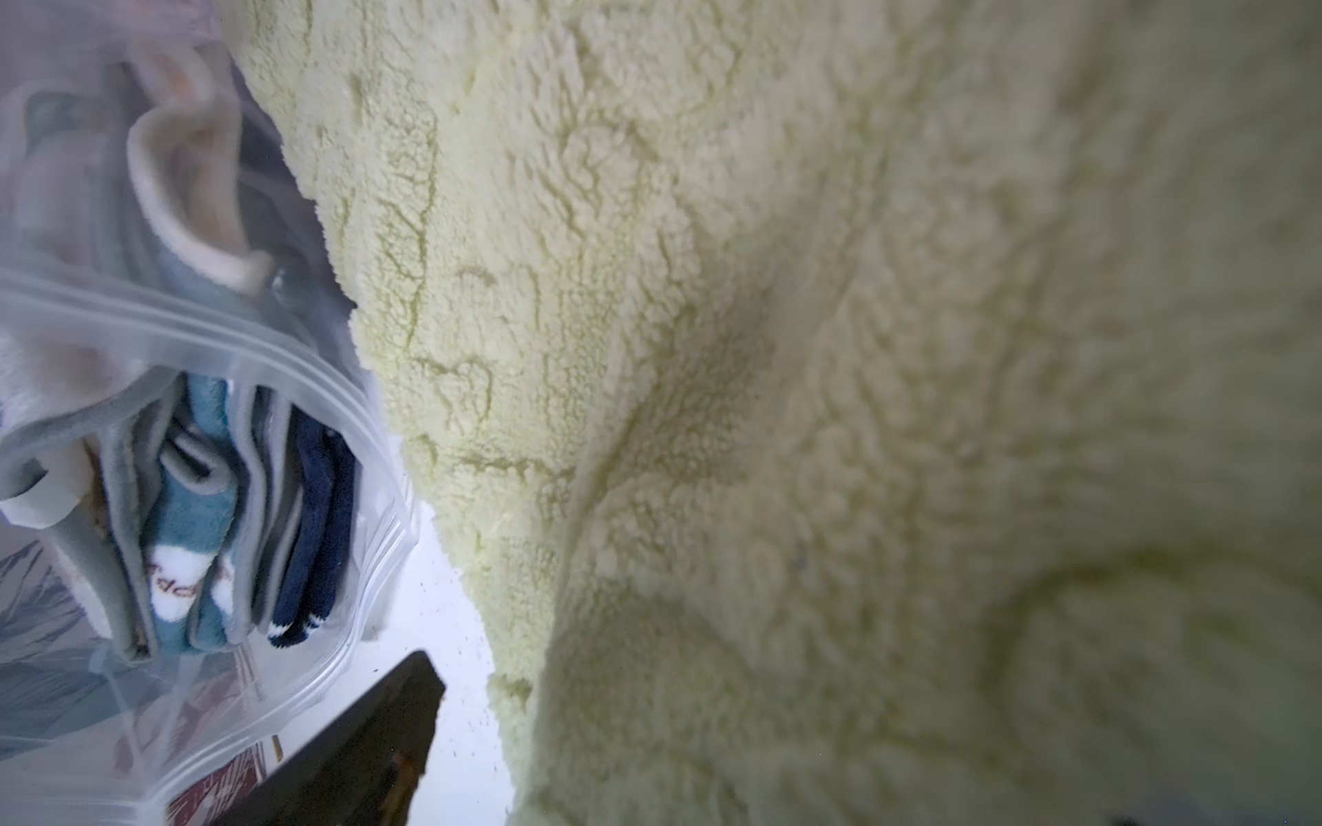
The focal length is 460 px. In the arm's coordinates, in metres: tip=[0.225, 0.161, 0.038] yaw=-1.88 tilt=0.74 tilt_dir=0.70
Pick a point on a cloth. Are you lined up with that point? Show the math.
Cloth: at (682, 302)
Spot straight below the gripper: (677, 662)
Error right in the picture ≈ 0.005 m
Error up in the picture ≈ 0.069 m
Picture right, in the arm's axes = (cos(yaw), sin(yaw)) = (cos(-1.88), sin(-1.88)) = (-0.304, -0.953)
Picture up, in the arm's axes = (-sin(yaw), cos(yaw)) = (0.953, -0.304)
Move = error right × picture right + error up × picture up = 0.005 × (-0.304, -0.953) + 0.069 × (0.953, -0.304) = (0.064, -0.026) m
Goal = tip + move = (0.225, 0.161) + (0.064, -0.026) = (0.289, 0.135) m
Distance to move = √(0.064² + (-0.026)²) = 0.069 m
Lined up (within 0.02 m)? 0.069 ≥ 0.02, so no
